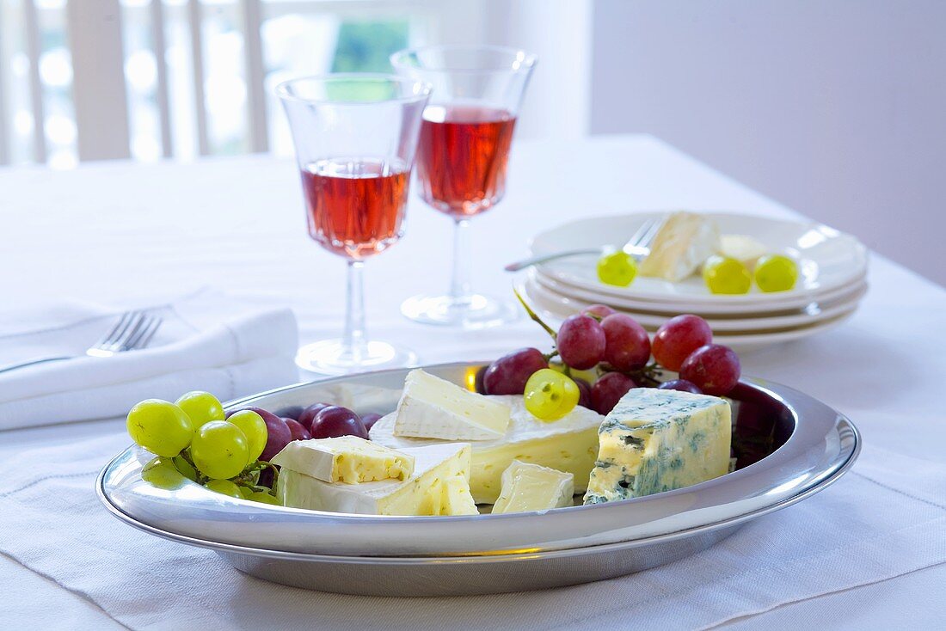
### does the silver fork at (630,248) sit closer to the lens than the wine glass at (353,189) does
No

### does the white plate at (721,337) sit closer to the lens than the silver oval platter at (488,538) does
No

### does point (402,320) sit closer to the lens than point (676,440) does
No

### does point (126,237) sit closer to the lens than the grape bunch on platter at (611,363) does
No

